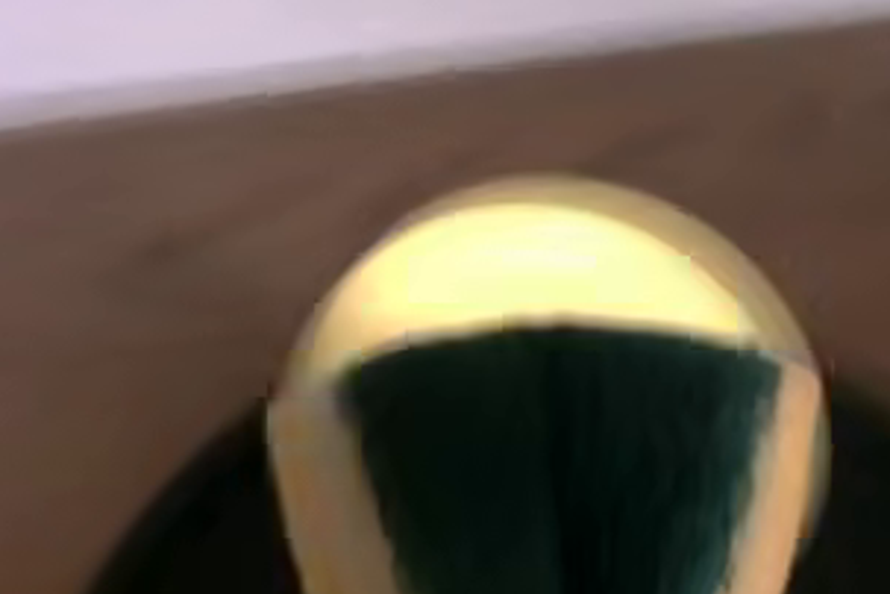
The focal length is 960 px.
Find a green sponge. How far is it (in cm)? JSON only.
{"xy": [559, 439], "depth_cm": 9.0}
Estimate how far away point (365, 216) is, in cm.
43.5
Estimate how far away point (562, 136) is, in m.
0.487
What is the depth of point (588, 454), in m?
0.089
